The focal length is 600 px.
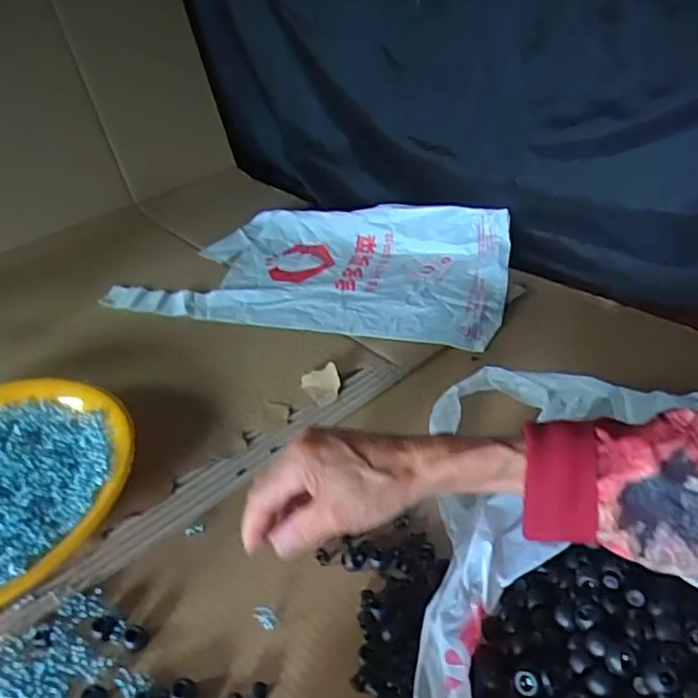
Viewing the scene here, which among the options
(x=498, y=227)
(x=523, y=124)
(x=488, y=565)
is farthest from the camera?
(x=498, y=227)

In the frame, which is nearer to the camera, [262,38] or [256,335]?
[256,335]

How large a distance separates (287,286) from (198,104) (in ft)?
1.420

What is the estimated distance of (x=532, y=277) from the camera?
0.703 meters

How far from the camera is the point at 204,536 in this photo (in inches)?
17.91

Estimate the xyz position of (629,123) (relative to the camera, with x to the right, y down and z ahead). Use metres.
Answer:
(0.266, -0.214, 0.570)

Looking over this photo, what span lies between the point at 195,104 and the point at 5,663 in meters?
0.833

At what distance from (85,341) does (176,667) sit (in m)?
0.414

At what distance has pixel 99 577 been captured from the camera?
0.431 meters

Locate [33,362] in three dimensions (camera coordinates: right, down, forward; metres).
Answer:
(-0.340, 0.014, 0.647)

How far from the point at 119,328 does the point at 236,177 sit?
0.416 meters

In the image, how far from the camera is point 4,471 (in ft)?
1.613

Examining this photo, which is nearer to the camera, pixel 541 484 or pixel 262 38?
pixel 541 484

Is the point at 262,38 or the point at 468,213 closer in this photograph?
the point at 468,213

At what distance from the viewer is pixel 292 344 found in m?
0.640

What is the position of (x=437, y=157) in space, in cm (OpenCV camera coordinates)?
(10.7, -23.2, 72.5)

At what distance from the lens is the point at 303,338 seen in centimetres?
64.3

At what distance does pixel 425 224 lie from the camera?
0.749m

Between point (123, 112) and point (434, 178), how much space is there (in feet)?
1.669

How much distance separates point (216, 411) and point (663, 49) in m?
0.537

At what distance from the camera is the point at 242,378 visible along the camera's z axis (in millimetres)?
599

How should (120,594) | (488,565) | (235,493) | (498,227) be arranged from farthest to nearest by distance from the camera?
1. (498,227)
2. (235,493)
3. (120,594)
4. (488,565)

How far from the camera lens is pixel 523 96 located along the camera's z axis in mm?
641
